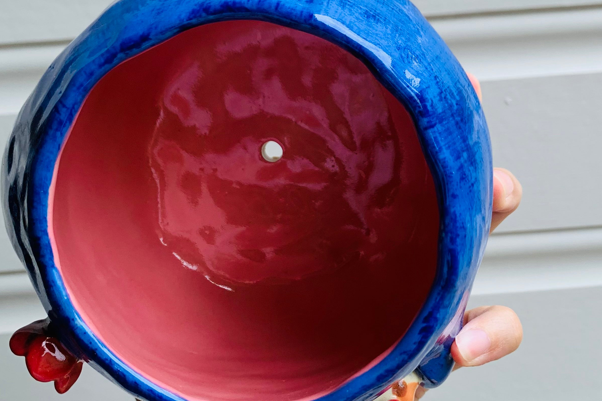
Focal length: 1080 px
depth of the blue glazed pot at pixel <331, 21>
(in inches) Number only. 10.8
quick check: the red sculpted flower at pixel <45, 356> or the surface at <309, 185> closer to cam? red sculpted flower at pixel <45, 356>
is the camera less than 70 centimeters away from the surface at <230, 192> Yes
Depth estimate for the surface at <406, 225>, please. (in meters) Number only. 0.371
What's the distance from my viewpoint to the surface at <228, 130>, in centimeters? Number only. 38.1
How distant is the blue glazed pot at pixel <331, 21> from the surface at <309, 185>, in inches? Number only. 4.9
